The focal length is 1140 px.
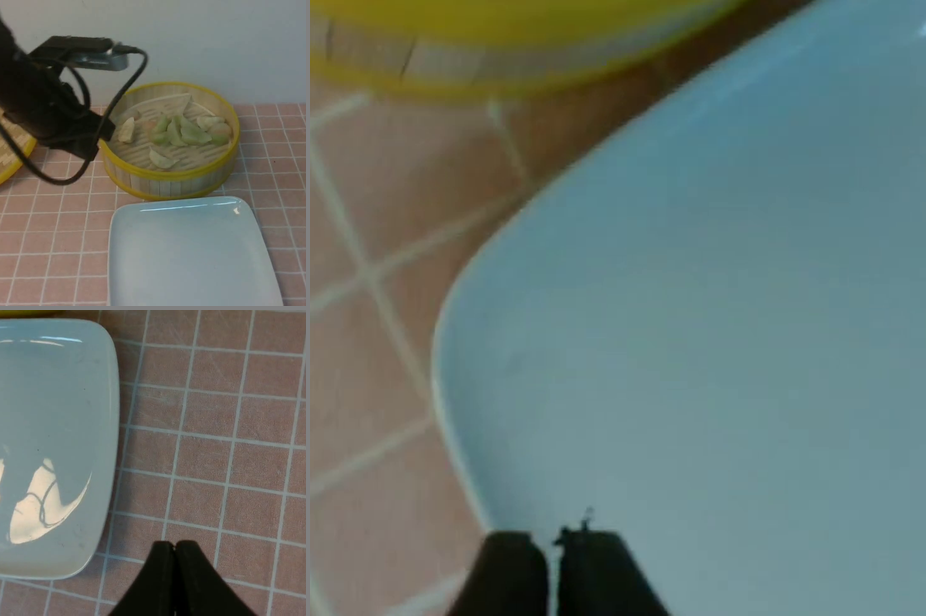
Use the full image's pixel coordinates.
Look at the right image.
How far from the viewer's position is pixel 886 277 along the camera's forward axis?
32.0cm

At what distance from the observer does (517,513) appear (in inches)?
11.04

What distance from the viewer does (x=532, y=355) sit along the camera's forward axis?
0.282 metres

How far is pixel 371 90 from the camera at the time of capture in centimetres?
28.0

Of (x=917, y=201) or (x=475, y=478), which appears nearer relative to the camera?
(x=475, y=478)

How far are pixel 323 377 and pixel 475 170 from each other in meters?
0.066

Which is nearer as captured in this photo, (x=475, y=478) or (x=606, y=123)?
(x=475, y=478)

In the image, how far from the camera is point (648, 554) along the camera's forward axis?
0.980 feet

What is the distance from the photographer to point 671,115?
0.957 feet

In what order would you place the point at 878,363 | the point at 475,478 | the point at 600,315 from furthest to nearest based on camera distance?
the point at 878,363 → the point at 600,315 → the point at 475,478

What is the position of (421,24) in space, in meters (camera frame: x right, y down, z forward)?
(-0.039, -0.056, 0.225)

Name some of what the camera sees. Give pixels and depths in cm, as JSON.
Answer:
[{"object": "square white plate", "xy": [853, 306], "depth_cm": 31.7}]

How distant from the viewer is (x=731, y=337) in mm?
306

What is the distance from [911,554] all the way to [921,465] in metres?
0.025

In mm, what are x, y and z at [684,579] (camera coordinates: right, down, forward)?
(17, 72, 301)

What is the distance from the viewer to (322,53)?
0.832 feet

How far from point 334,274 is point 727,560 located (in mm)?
128

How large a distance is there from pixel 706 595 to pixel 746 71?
13.7 cm
